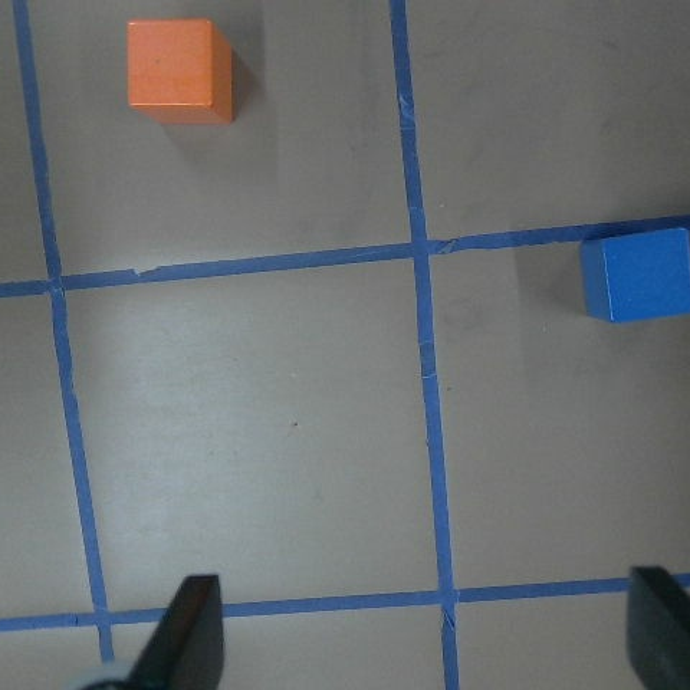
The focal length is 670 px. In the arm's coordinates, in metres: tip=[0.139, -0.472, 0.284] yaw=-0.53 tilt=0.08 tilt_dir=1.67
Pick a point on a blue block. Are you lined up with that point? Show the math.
Blue block: at (637, 276)
Spot straight below the gripper: (410, 410)
Offset right in the picture ~ 0.131 m
Offset up in the picture ~ 0.083 m
Picture right, in the arm's axes = (cos(yaw), sin(yaw)) = (cos(-0.53), sin(-0.53)) = (0.863, -0.506)
Picture up, in the arm's axes = (-sin(yaw), cos(yaw)) = (0.506, 0.863)
Move = offset right * picture right + offset up * picture up = 0.131 * (0.863, -0.506) + 0.083 * (0.506, 0.863) = (0.155, 0.005) m
Target = tip + move = (0.139, -0.472) + (0.155, 0.005) = (0.294, -0.467) m
Distance to move = sqrt(0.155**2 + 0.005**2) = 0.155 m
Lined up (within 0.02 m)? 0.155 >= 0.02, so no
